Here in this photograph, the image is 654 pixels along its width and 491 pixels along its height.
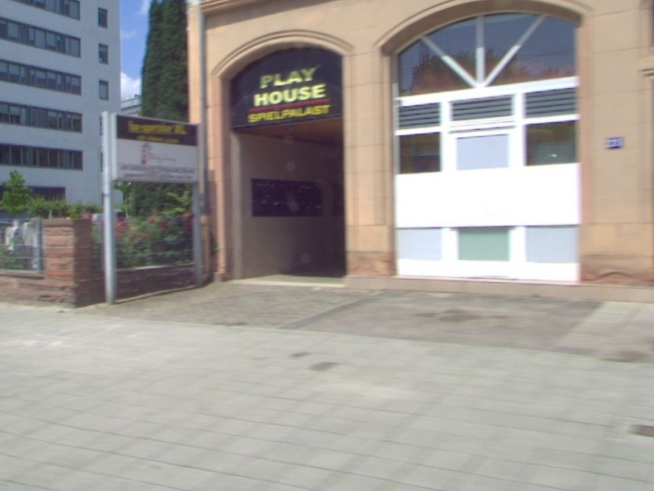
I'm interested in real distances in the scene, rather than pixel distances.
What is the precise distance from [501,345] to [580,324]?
1.44 metres

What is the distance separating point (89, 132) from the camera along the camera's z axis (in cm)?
6061

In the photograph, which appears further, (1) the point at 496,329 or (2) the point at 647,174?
(2) the point at 647,174

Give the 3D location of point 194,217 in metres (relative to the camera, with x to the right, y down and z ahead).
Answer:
(-2.40, -0.48, 12.85)

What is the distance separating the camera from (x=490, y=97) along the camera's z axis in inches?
431

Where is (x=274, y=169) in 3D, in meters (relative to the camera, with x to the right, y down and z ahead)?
(-1.06, -1.44, 14.33)

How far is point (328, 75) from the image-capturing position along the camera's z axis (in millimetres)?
12190

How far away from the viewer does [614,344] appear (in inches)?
298

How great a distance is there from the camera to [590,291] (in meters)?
9.99

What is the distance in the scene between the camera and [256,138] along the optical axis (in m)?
13.9

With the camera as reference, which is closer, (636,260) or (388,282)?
(636,260)

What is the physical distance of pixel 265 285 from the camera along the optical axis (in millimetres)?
12620

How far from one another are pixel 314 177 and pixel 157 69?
163 inches

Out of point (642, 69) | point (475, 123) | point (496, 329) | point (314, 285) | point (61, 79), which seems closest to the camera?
point (496, 329)

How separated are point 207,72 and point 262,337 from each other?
21.3 ft

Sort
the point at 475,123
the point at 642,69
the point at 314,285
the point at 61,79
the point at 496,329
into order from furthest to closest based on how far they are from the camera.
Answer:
the point at 61,79
the point at 314,285
the point at 475,123
the point at 642,69
the point at 496,329

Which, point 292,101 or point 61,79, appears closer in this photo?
point 292,101

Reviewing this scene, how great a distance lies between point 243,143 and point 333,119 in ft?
6.84

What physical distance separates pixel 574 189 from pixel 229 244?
5.90 metres

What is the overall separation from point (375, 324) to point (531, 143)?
153 inches

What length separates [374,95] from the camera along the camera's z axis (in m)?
11.5

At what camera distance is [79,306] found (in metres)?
10.7

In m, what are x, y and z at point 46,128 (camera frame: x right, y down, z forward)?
(-22.74, -9.09, 56.29)
